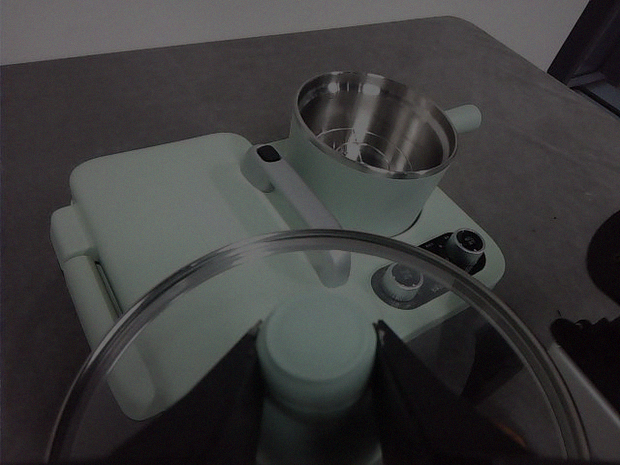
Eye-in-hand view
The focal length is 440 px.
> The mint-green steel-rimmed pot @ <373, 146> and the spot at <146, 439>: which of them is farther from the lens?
the mint-green steel-rimmed pot @ <373, 146>
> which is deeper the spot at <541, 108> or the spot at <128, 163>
the spot at <541, 108>
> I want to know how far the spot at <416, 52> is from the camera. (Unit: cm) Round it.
84 centimetres
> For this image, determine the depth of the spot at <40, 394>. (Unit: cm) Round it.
33 centimetres
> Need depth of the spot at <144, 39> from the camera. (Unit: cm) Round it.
66 centimetres
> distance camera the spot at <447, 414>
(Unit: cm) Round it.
8 centimetres
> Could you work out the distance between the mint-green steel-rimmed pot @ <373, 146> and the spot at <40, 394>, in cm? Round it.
37 centimetres
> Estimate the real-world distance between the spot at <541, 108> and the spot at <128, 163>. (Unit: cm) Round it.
72 centimetres
